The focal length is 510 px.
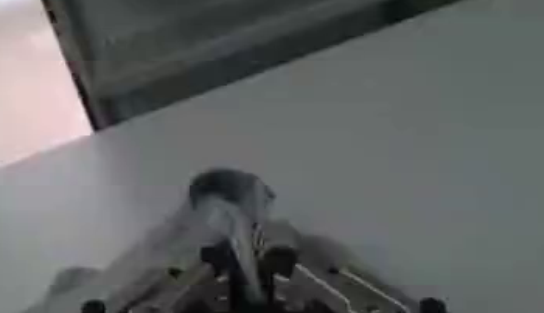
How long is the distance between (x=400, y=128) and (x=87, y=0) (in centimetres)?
119.8

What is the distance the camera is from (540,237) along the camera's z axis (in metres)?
0.282

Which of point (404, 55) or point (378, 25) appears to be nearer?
point (404, 55)

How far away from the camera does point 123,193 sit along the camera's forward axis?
1.458 feet

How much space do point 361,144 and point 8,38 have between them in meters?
1.471

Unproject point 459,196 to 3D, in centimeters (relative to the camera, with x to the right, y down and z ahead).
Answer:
(11.3, 2.4, 32.9)

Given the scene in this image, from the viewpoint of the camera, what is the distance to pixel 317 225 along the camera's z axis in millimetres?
336

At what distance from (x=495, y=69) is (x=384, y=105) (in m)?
0.107

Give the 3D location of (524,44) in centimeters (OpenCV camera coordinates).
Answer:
(24.4, -11.0, 52.1)

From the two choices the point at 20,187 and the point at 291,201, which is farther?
the point at 20,187

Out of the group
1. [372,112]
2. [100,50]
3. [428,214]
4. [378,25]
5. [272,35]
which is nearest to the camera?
[428,214]

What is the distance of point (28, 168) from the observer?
0.554 m

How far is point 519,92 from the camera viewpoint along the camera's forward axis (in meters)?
0.432

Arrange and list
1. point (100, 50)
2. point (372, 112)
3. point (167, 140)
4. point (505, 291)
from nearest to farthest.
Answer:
1. point (505, 291)
2. point (372, 112)
3. point (167, 140)
4. point (100, 50)

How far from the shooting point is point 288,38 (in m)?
1.513

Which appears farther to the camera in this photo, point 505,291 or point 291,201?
point 291,201

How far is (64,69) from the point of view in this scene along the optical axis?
160.0 cm

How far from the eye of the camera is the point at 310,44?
1.553 meters

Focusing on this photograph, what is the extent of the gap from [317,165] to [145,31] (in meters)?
1.166

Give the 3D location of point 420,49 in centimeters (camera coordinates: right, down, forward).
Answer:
(16.4, -12.1, 58.8)

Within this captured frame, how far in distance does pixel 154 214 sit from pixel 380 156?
0.178 metres

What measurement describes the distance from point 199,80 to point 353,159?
3.835ft

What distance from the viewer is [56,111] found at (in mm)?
1647
